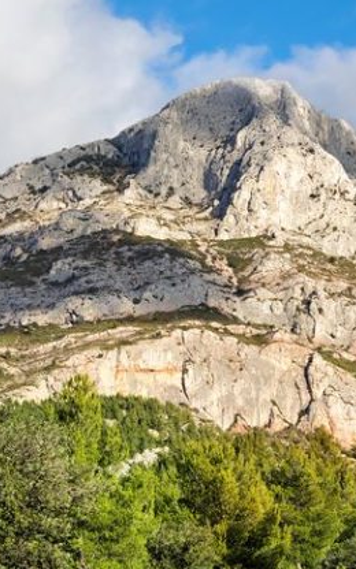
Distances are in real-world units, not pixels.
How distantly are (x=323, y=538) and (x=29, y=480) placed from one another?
2330 inches

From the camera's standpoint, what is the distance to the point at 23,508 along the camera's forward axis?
52.2ft

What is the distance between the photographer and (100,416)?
125 feet

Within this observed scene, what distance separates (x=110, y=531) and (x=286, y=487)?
44.0 meters

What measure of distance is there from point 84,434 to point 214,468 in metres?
19.5

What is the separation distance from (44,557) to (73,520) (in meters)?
1.54

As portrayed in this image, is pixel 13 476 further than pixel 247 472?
No

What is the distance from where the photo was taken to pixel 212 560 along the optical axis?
42429mm

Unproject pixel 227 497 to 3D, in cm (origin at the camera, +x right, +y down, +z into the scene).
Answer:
(328, 1406, 5184)

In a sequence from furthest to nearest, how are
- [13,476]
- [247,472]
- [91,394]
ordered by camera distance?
[247,472] > [91,394] > [13,476]

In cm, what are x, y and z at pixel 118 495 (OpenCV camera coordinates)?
(-264, 938, 3495)

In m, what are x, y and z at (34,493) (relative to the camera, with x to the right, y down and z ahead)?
(-2.91, 4.26, 16.14)

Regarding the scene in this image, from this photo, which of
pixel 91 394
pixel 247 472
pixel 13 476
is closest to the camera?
pixel 13 476

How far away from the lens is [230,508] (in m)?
51.7

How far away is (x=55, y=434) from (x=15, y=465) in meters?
1.67

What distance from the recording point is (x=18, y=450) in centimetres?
1645

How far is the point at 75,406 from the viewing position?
3773 centimetres

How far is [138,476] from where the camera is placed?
38.4m

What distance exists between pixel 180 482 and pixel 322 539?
21.3 metres

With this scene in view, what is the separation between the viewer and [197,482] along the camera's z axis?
53314 mm

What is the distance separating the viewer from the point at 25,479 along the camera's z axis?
16.1 metres
